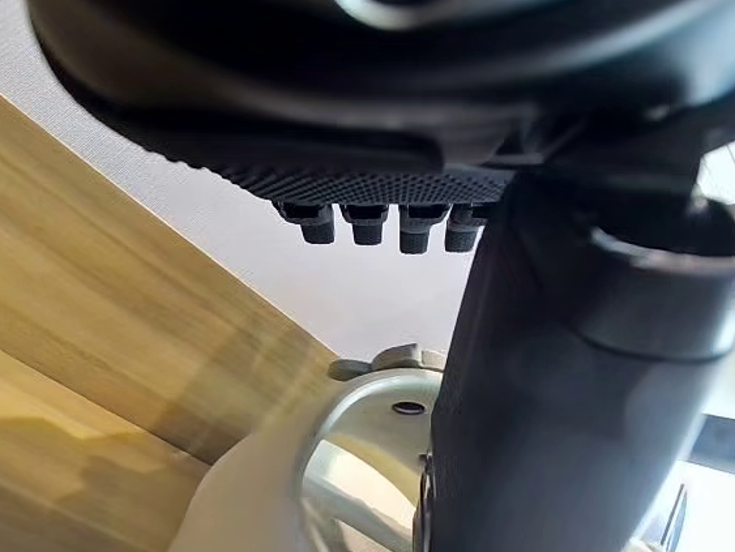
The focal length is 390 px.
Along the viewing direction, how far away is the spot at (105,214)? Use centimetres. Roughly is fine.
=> It's 14 cm away.
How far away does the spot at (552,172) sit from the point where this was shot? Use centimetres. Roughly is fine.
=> Looks like 5 cm.
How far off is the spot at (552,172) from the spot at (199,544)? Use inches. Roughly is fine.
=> Straight line: 5 in.
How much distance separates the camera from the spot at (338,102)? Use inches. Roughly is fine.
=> Looks like 2 in.
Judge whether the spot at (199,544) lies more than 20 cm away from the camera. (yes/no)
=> No
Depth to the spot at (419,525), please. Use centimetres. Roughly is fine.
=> It's about 9 cm away.
